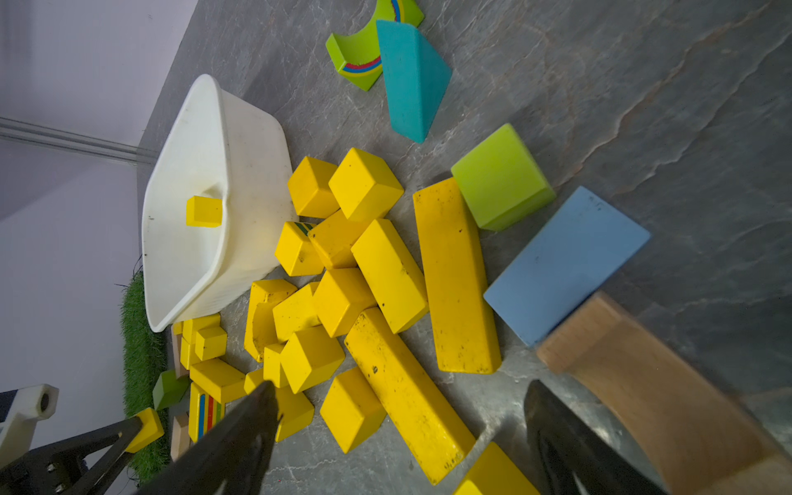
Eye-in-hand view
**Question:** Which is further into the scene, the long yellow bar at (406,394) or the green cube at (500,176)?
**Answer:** The long yellow bar

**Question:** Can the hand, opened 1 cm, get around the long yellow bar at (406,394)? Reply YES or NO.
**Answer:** NO

